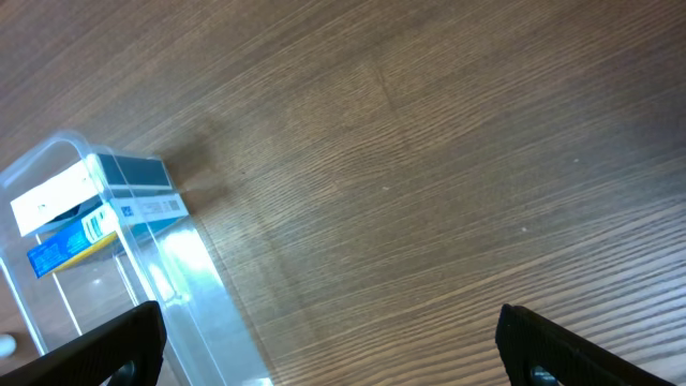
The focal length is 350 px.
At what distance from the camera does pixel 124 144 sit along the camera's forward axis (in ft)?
1.240

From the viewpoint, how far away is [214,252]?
358 millimetres

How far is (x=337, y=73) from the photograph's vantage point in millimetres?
321

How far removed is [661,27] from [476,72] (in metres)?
0.135

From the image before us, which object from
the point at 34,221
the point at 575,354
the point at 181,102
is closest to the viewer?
the point at 575,354

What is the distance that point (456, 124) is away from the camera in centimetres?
29.9

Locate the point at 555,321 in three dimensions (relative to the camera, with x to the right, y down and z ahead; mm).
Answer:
(180, 108, 288)

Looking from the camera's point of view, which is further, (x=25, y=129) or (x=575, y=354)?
(x=25, y=129)

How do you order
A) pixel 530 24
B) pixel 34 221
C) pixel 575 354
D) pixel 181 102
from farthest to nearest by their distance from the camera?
pixel 181 102 > pixel 34 221 > pixel 530 24 > pixel 575 354

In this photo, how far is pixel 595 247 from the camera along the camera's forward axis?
0.279 meters

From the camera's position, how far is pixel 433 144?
30.4cm

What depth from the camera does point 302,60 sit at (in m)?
0.328

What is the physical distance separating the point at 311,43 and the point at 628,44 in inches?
10.19

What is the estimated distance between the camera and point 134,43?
1.211 ft

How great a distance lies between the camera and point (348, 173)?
0.322 metres

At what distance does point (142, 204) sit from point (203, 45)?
0.555ft

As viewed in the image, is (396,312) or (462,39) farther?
(396,312)

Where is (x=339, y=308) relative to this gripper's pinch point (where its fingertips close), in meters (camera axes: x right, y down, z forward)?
(0.000, 0.076, 0.236)

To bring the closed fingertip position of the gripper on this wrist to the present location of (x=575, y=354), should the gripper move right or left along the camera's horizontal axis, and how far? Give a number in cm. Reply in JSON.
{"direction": "right", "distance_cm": 4.6}

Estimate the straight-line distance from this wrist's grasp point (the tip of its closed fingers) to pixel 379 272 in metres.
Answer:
0.232

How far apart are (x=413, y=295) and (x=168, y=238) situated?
0.258 metres

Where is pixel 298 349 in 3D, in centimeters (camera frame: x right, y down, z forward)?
(-4.1, 15.5, 34.2)

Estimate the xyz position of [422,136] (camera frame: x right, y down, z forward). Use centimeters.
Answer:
(7.3, -4.8, 30.6)

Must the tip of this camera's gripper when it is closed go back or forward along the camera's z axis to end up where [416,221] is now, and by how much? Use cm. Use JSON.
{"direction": "forward", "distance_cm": 21.6}

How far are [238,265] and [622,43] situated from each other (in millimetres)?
384

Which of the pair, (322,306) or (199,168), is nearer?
(322,306)

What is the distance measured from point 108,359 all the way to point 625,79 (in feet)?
1.172
